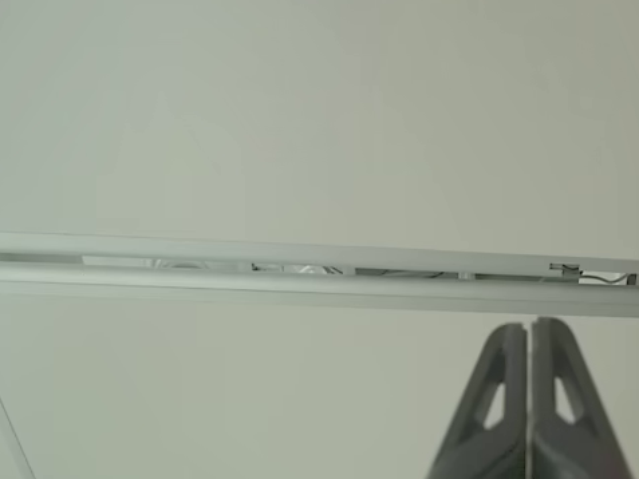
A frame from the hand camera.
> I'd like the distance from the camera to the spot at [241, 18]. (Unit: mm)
558 mm.
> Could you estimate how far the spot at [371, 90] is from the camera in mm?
565 mm.
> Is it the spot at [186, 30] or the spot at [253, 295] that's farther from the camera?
The spot at [253, 295].
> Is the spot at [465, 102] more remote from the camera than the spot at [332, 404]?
No.
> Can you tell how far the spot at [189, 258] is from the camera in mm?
695 mm.
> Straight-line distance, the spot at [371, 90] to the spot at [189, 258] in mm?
252 mm.
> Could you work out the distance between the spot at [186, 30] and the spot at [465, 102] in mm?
229 mm.
